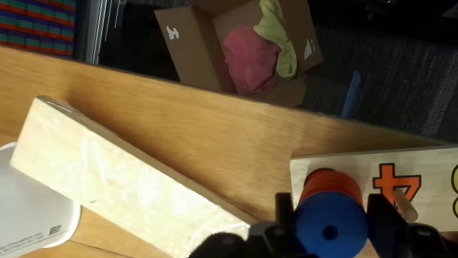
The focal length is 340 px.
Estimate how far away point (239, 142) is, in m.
0.24
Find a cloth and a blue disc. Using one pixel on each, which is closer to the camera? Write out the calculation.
Cloth: pixel (251, 53), depth ~ 101.4 cm
Blue disc: pixel (330, 223), depth ~ 15.9 cm
Depths: 15.9 < 101.4
Answer: blue disc
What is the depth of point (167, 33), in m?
0.86
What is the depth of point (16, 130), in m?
0.27
